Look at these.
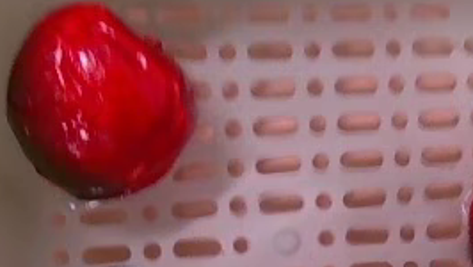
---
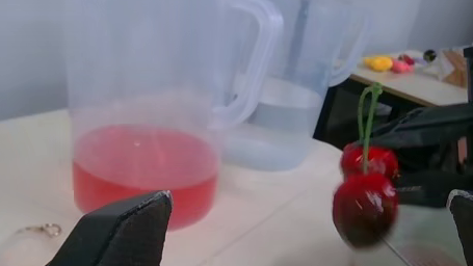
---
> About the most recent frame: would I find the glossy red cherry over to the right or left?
right
